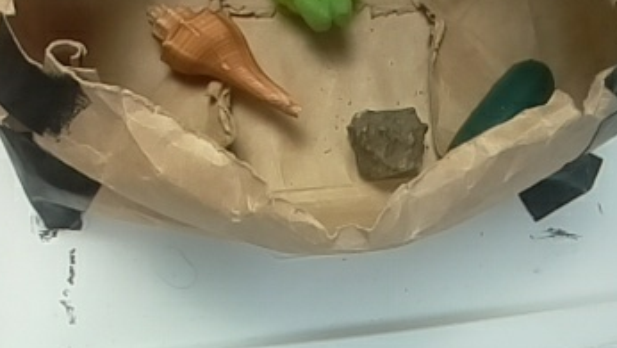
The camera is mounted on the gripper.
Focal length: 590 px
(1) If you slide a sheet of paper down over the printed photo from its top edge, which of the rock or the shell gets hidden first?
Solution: The shell.
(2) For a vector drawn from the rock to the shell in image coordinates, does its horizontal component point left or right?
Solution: Left.
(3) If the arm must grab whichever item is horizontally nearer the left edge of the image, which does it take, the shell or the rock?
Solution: The shell.
